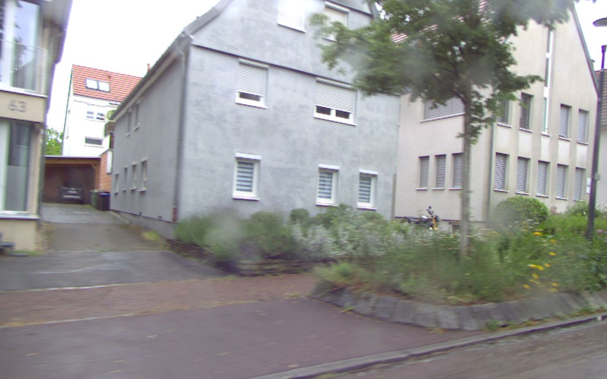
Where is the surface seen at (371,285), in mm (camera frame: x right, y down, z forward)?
(908, 1244, 6272)

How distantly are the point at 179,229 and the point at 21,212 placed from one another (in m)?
3.59

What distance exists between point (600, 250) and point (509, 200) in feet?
36.8

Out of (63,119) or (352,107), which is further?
(63,119)

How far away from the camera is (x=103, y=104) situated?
1588 inches

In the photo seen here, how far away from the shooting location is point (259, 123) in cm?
1366

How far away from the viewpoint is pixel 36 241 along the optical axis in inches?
439

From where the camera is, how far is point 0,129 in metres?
10.2

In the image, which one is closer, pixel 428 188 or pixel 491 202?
pixel 491 202

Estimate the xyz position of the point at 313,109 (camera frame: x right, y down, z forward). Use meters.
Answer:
(0.31, -2.46, 14.92)

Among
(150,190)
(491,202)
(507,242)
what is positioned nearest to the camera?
(507,242)

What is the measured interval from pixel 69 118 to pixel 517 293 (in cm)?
4161

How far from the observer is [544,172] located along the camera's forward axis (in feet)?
73.7

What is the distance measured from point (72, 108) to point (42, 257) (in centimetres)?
3393

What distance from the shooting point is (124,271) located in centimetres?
809

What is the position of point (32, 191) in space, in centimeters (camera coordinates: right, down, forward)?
(-727, 5, 1199)

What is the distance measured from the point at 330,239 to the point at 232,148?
4.33 m

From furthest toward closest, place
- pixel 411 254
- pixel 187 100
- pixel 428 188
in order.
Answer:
pixel 428 188 → pixel 187 100 → pixel 411 254

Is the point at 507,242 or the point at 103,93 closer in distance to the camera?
the point at 507,242

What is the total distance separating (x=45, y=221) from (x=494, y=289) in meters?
13.6

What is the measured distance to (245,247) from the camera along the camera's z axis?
30.4 ft

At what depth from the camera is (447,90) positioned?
8.14 metres

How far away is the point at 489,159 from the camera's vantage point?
66.0 ft
